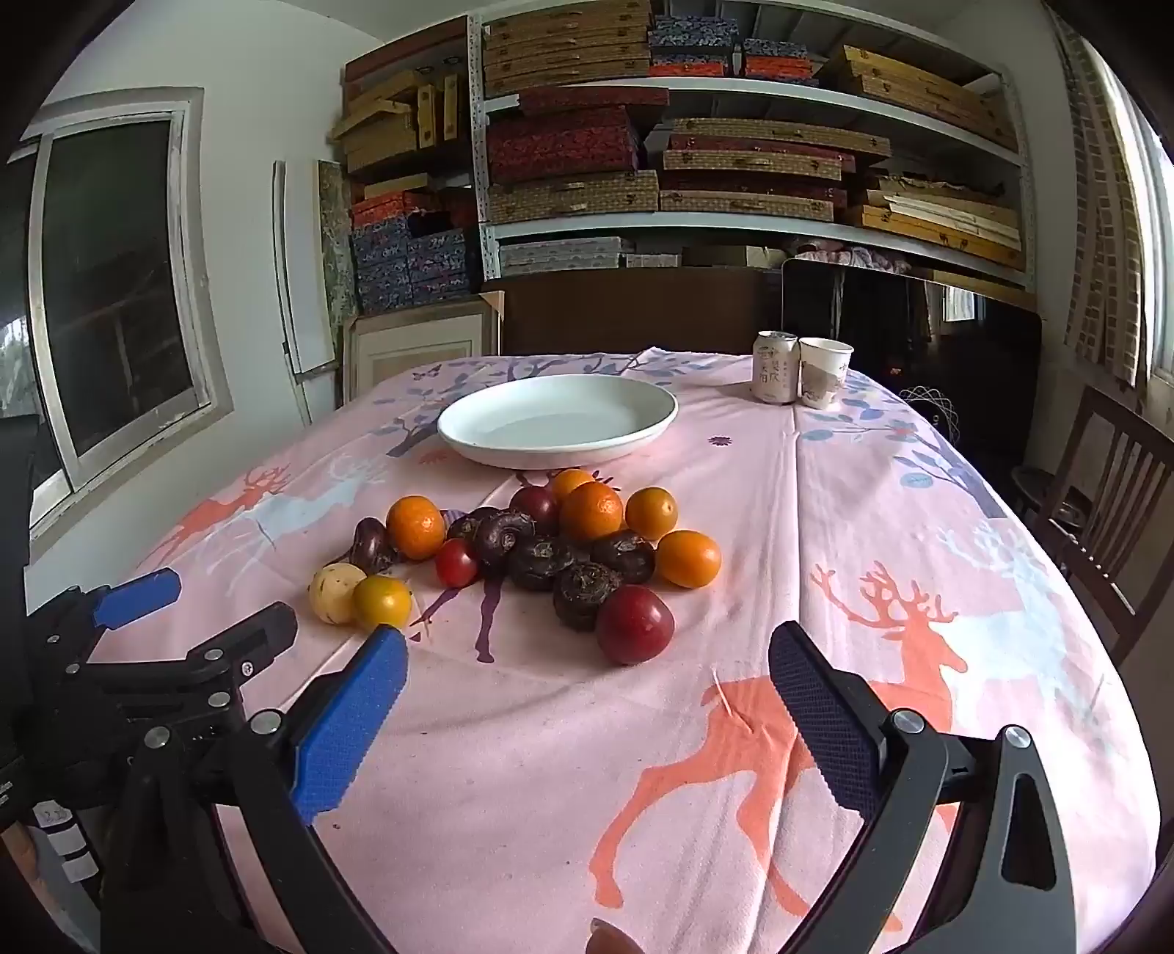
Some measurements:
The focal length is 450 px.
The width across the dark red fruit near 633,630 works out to 39 millimetres.
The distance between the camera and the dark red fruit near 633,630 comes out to 210 millimetres.
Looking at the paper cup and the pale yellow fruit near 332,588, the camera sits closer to the pale yellow fruit.
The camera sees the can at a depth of 518 millimetres.
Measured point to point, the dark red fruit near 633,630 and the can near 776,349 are 453 millimetres apart.
